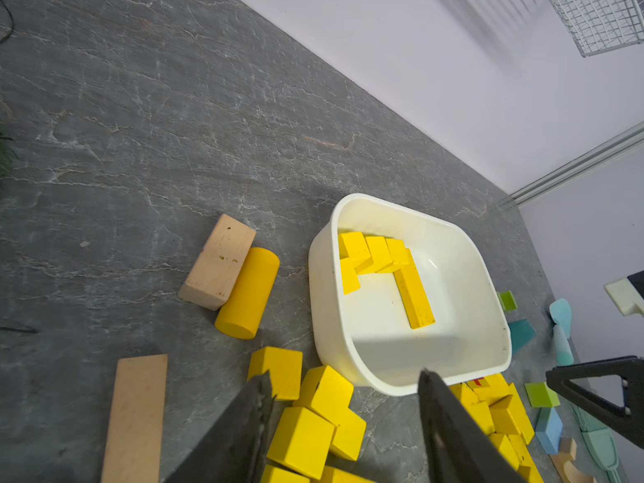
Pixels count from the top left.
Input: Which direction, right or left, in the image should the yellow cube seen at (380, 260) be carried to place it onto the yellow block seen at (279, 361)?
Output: left
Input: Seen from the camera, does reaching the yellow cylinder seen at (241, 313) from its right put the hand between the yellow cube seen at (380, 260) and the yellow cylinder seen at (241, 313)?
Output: yes
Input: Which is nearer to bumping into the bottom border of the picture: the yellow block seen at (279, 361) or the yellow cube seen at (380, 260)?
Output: the yellow block
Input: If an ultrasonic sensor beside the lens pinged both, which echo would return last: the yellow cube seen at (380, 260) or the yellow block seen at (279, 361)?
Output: the yellow cube
